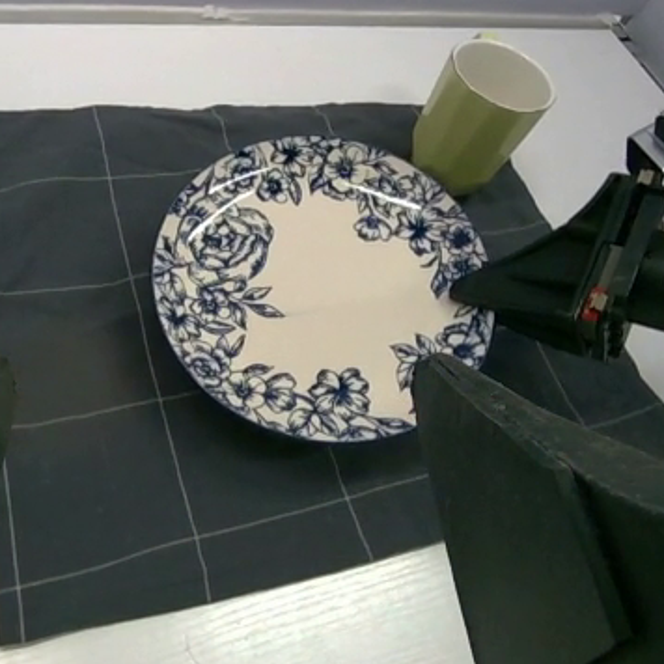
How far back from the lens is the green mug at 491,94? 571 millimeters
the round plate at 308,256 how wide 193 millimeters
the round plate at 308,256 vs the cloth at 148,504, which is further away the round plate
